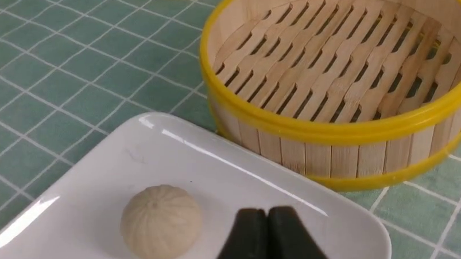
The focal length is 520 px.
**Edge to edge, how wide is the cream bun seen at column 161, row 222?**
Something like 5.0 cm.

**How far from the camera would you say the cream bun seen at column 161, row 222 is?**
Approximately 33.0 cm.

